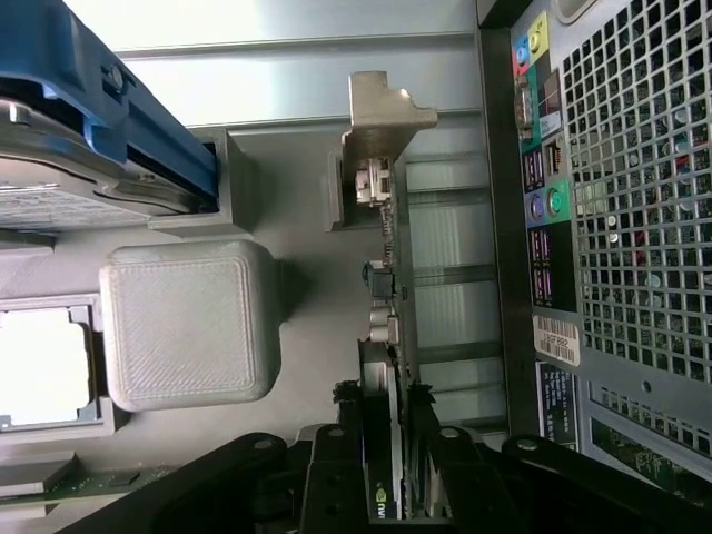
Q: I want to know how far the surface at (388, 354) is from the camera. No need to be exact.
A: 0.15m.
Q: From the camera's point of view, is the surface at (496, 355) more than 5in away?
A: Yes.
